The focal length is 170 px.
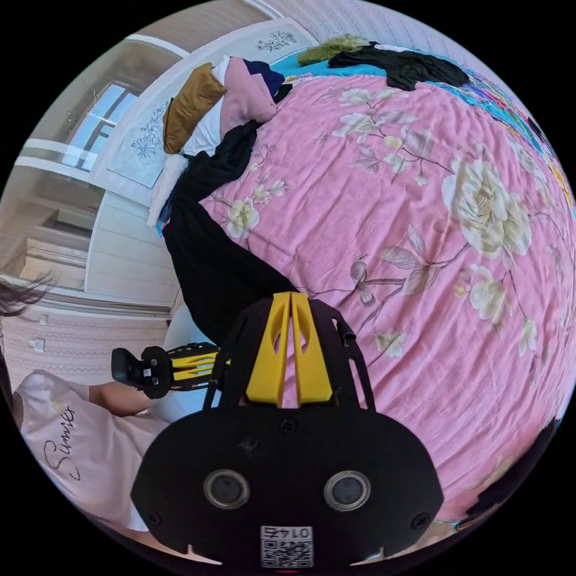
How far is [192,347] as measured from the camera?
257 mm

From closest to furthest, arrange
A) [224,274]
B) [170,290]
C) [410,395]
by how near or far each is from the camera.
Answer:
[410,395], [224,274], [170,290]

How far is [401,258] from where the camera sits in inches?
6.63

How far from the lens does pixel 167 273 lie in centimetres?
126.9

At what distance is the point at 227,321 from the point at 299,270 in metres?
0.148

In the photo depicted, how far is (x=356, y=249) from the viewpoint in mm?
196

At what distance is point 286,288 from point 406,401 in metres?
0.210

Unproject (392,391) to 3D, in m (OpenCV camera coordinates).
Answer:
(0.119, 0.112, 0.151)

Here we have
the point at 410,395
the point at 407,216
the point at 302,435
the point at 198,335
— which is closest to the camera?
the point at 302,435

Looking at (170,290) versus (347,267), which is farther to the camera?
(170,290)

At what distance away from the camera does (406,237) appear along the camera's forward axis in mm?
168

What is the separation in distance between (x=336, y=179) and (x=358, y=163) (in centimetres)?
5.0

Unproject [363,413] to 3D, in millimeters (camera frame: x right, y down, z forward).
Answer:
(26, 42, 46)

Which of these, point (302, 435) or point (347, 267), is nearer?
point (302, 435)

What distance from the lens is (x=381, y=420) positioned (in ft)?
0.140

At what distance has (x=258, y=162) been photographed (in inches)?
11.75

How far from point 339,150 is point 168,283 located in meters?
1.665

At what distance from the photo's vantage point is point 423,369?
0.454ft

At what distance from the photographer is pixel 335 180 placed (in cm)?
22.0

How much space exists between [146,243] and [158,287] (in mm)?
448

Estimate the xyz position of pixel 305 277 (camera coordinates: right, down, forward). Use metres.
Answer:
(0.023, -0.022, 0.222)

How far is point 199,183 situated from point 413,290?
49.9 centimetres
